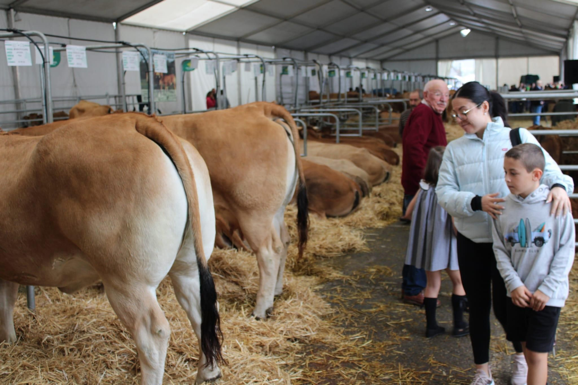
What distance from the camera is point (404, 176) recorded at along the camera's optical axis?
4.92 meters

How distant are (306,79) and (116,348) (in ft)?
40.1

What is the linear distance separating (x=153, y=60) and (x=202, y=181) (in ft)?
11.3

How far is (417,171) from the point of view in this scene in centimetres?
471

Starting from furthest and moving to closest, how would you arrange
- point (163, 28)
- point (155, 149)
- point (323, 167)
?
point (163, 28)
point (323, 167)
point (155, 149)

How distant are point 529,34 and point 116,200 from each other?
2828 centimetres

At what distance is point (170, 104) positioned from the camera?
15.3 m

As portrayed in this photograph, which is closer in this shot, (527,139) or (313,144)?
(527,139)

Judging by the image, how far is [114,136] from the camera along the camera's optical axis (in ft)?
7.65

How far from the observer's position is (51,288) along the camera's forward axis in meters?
4.11

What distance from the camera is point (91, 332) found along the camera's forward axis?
3.26 meters

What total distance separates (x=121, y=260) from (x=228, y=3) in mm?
13862

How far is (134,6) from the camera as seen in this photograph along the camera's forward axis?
1258 centimetres

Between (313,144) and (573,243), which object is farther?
(313,144)

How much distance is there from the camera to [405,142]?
4.81 meters

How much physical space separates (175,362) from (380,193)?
230 inches

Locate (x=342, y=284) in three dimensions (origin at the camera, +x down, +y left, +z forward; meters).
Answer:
(0.85, -0.50, 4.71)

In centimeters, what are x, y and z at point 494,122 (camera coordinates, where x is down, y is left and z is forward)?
(-39, -113, 279)

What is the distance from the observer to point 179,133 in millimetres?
4000

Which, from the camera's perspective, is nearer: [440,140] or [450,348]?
[450,348]

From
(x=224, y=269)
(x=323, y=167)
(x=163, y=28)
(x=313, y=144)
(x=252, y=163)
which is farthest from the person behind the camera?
(x=163, y=28)

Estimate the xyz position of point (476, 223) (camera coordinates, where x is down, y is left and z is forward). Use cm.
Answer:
(17, -100, 271)

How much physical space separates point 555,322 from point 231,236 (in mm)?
3384
